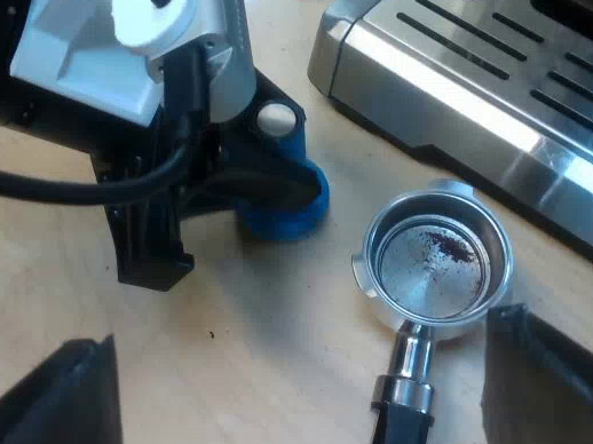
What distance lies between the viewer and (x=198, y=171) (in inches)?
10.12

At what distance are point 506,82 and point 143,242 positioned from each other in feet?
0.644

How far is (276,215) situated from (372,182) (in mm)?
68

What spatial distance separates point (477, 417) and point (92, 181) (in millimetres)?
232

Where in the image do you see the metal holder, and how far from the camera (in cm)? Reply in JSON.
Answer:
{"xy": [437, 255], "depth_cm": 30.5}

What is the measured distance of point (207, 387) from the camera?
32.5cm

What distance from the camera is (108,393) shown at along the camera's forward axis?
0.108 meters

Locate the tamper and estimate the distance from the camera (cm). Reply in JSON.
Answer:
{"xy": [287, 226], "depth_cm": 34.5}

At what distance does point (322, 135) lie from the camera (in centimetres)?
39.3

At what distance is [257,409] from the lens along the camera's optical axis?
320 millimetres

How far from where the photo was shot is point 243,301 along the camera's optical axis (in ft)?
1.135

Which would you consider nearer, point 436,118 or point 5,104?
point 5,104

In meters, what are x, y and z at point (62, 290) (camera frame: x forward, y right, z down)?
(0.351, -0.117, 0.034)

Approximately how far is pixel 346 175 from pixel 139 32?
19.9 centimetres

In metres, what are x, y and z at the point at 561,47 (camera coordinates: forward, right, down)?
(0.349, 0.131, -0.086)

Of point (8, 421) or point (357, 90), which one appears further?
point (357, 90)

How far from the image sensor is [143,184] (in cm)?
20.0

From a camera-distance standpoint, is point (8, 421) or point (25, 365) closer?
point (8, 421)

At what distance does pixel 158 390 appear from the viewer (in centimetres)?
32.5
